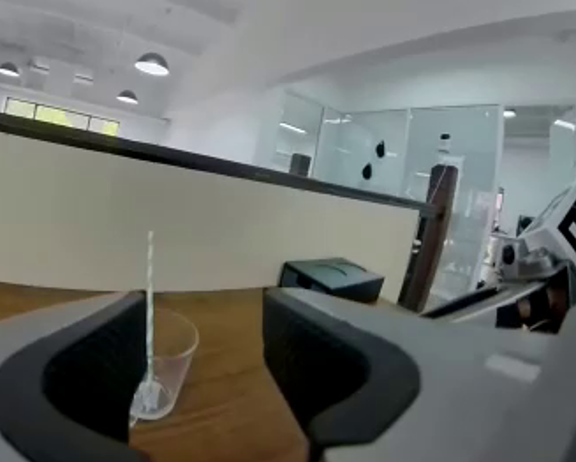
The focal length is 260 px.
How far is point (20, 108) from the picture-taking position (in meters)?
3.243

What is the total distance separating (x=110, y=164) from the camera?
0.369 m

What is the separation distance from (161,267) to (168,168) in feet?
0.641

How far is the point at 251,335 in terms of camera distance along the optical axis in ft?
1.510

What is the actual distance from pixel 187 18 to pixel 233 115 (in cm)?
190.6

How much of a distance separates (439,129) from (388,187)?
1.137 metres

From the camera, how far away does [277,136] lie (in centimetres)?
382.5

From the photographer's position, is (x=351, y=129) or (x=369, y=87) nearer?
(x=369, y=87)

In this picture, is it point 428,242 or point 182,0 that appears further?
point 182,0

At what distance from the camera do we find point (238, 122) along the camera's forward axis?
388.9 centimetres

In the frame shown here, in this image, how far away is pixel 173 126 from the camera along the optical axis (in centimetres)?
540.4

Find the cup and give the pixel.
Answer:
[159,360]

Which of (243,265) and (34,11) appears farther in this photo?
(34,11)

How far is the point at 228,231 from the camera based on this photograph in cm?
56.7

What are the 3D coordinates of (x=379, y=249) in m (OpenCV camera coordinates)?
(0.344, 0.075, 1.039)

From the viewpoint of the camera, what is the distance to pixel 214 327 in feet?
1.477

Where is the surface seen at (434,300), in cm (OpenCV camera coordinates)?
(198.9, 98.8, 366.4)

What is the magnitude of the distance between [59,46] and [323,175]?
19.802ft
